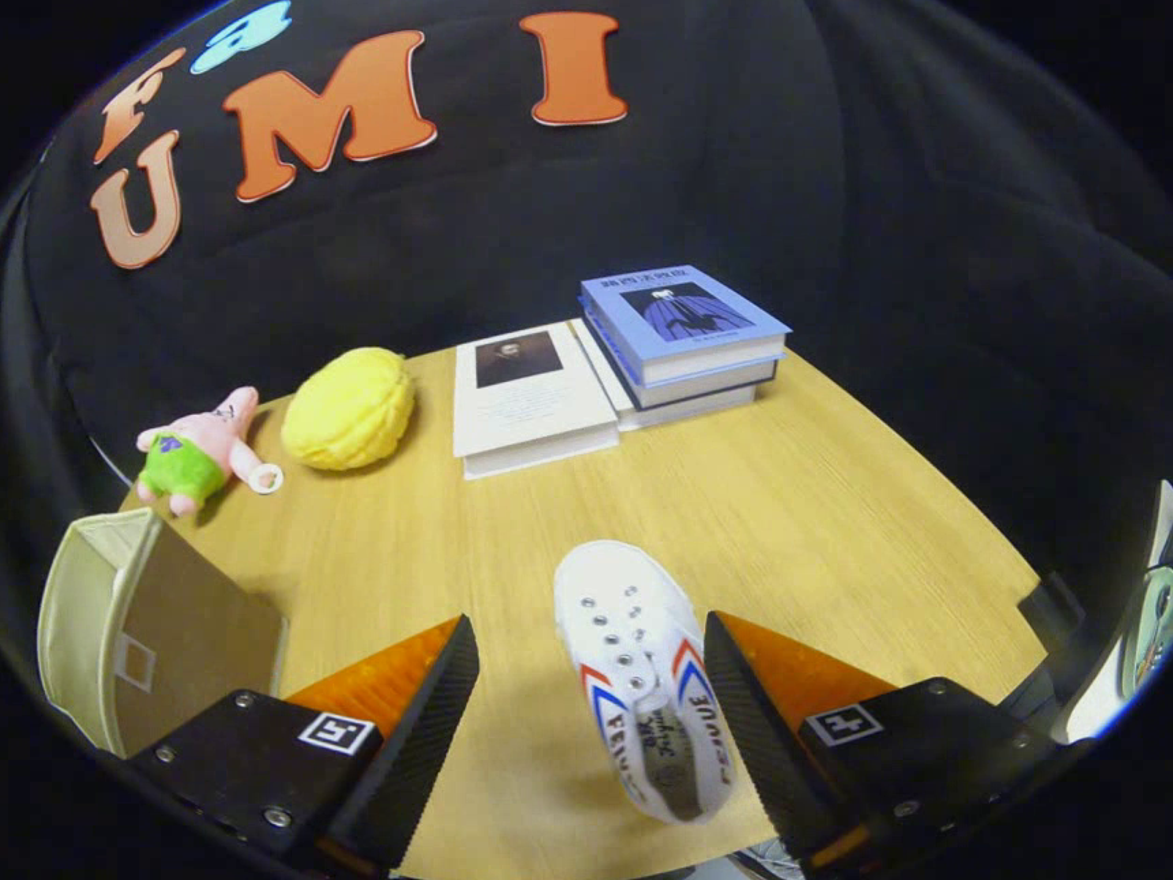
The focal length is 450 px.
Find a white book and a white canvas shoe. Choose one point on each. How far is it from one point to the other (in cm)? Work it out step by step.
White book: pixel (536, 416), depth ≈ 44.2 cm
White canvas shoe: pixel (626, 621), depth ≈ 24.5 cm
Difference across the image ≈ 16.7 cm
Depth difference = 44.2 − 24.5 = 19.7 cm
Total distance = √(difference across the image² + depth difference²) = √(16.7² + 19.7²) = 25.8 cm
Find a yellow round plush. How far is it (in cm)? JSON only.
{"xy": [348, 412], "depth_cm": 41.4}
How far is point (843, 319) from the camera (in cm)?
83.3
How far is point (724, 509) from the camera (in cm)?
35.6
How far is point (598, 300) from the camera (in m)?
0.519
